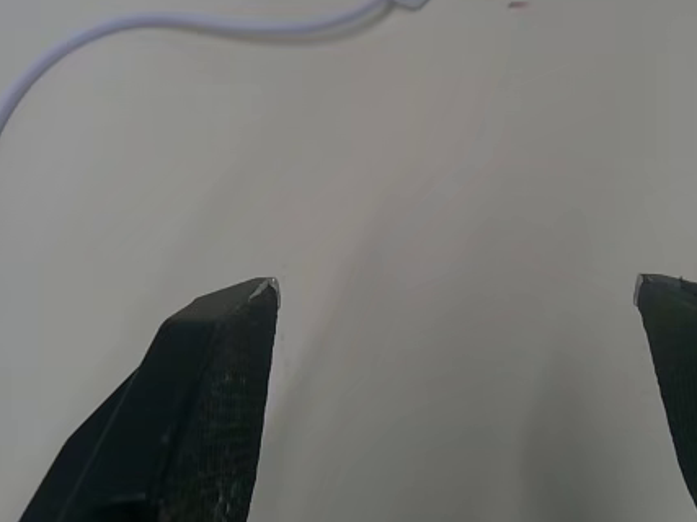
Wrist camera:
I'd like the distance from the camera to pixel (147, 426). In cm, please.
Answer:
From the viewpoint of this photo, pixel (147, 426) is 6.7 centimeters away.
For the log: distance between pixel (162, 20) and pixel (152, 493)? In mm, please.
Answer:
Measured in 3D, the distance from pixel (162, 20) to pixel (152, 493) is 228 millimeters.
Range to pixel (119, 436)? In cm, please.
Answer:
From the viewpoint of this photo, pixel (119, 436) is 6.7 centimeters away.
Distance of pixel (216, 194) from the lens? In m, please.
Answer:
Pixel (216, 194) lies at roughly 0.211 meters from the camera.
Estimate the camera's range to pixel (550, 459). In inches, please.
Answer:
Pixel (550, 459) lies at roughly 5.7 inches from the camera.
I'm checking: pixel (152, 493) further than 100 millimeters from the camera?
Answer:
No
